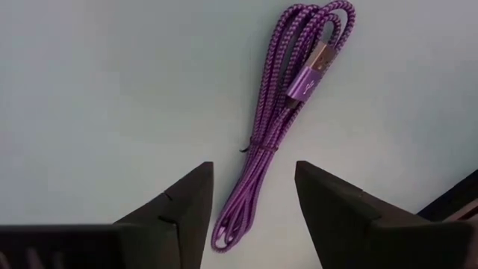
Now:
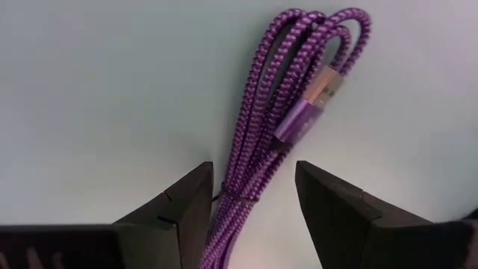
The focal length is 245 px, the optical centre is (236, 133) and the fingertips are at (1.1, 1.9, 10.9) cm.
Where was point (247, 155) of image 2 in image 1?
[268, 111]
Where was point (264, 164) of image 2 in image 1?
[280, 117]
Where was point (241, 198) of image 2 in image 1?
[264, 146]
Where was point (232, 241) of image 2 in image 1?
[259, 183]
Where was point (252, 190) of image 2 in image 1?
[272, 140]
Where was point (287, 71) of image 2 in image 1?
[294, 47]
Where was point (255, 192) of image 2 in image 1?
[275, 142]
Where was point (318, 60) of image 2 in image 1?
[318, 40]
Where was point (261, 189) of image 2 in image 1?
[279, 140]
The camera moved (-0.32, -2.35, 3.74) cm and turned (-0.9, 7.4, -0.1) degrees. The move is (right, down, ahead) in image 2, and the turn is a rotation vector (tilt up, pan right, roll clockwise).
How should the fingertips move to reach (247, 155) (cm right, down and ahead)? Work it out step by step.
Match in image 1: (268, 111)
Lens distortion: small
Without the rotation = (268, 111) rotated by (0.9, -7.4, 0.1) degrees = (236, 107)
Parallax in y = 107 − 155 = -48 px
Pixels from centre = 107 − 133 = -26 px
Depth = (focal length × move down − pixels from centre × move ahead) / parallax = (245 × (-2.35) − (-26) × 3.74) / (-48) = (-575.75 − (-97.24)) / (-48) = -478.51 / (-48) = 10.0 cm
Right of the camera = (x − centre x) × depth / focal length = (247 − 236) × 10.0 / 245 = 0.4 cm
Down from the camera = (y − centre y) × depth / focal length = (155 − 133) × 10.0 / 245 = 0.9 cm
Offset = (right, down, depth) − fingertips = (0.4, 0.9, 10.0) − (1.1, 1.9, 10.9) = (-0.7, -1.0, -0.9) cm
Between the fingers? maybe
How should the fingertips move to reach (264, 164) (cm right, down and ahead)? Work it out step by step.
Match in image 1: (280, 117)
Lens distortion: small
Without the rotation = (280, 117) rotated by (0.9, -7.4, 0.1) degrees = (248, 113)
Parallax in y = 113 − 164 = -51 px
Pixels from centre = 113 − 133 = -20 px
Depth = (focal length × move down − pixels from centre × move ahead) / parallax = (245 × (-2.35) − (-20) × 3.74) / (-51) = (-575.75 − (-74.8)) / (-51) = -500.95 / (-51) = 9.8 cm
Right of the camera = (x − centre x) × depth / focal length = (264 − 236) × 9.8 / 245 = 1.1 cm
Down from the camera = (y − centre y) × depth / focal length = (164 − 133) × 9.8 / 245 = 1.2 cm
Offset = (right, down, depth) − fingertips = (1.1, 1.2, 9.8) − (1.1, 1.9, 10.9) = (0.0, -0.7, -1.1) cm
Between the fingers? yes
